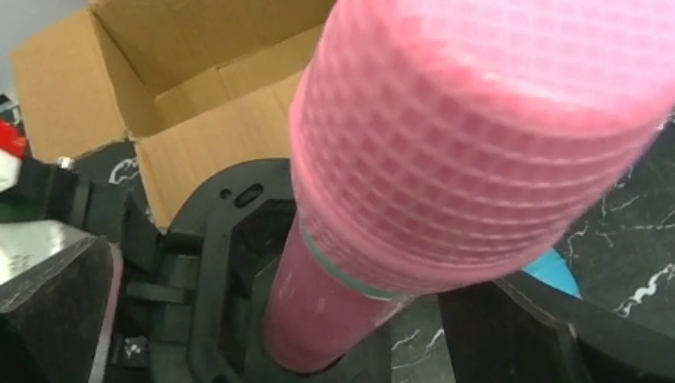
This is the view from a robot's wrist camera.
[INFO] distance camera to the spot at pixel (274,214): 22.8 cm
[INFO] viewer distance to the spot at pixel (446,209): 7.5 cm
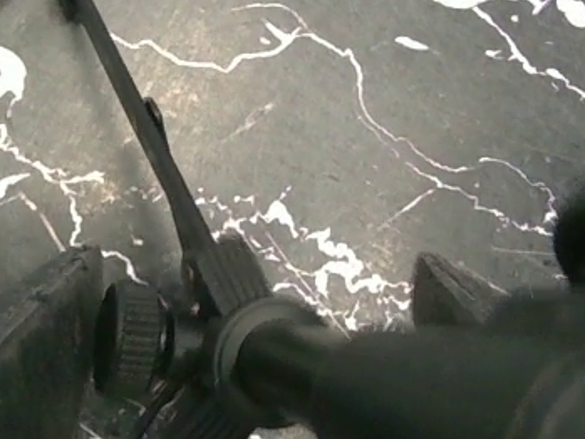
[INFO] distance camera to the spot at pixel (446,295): 12.1 cm
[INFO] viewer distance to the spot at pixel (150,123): 19.3 cm
